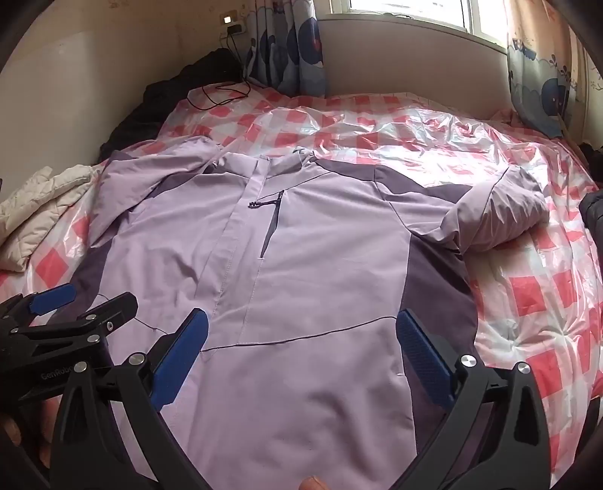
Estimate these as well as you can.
pixel (x=263, y=285)-to-pixel (x=193, y=101) depth gap: 0.417 m
camera depth of pixel (x=163, y=128): 0.587 m
estimated depth of pixel (x=241, y=89): 0.712 m
pixel (x=369, y=251) depth (from camera): 0.215 m
pixel (x=342, y=391) z distance from camera: 0.133 m
